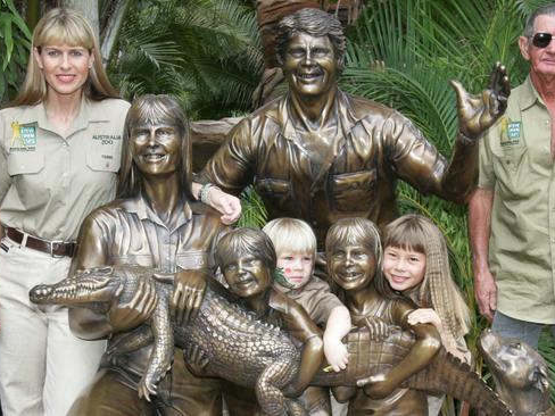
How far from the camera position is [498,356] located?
3.59m

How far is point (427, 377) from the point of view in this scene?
3650mm

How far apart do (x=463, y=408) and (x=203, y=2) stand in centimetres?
752

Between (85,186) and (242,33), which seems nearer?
(85,186)

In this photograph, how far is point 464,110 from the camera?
378cm

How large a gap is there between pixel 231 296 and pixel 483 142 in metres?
1.65

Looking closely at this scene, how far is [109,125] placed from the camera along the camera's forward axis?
170 inches

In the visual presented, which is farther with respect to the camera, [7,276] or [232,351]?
[7,276]

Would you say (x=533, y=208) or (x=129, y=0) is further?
(x=129, y=0)

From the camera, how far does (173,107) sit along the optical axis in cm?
382

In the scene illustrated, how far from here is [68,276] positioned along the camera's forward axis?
3.73 metres

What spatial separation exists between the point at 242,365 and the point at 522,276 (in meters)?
1.64

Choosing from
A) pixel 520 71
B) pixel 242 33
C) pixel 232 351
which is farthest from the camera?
pixel 242 33

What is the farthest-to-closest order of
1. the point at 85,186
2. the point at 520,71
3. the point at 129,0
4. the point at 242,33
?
the point at 242,33
the point at 129,0
the point at 520,71
the point at 85,186

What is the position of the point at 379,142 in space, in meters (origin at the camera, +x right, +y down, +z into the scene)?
(0.38, -0.25, 4.26)

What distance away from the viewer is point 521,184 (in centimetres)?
467

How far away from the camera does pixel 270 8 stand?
6973mm

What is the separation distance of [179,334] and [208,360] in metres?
0.13

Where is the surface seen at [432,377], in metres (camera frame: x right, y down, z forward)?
(0.50, 0.55, 3.64)

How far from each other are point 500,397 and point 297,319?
27.4 inches

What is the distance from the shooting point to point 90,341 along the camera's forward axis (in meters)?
4.10

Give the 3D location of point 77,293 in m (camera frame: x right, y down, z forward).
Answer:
(-0.61, 0.26, 3.45)

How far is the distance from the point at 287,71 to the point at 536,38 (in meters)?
1.06
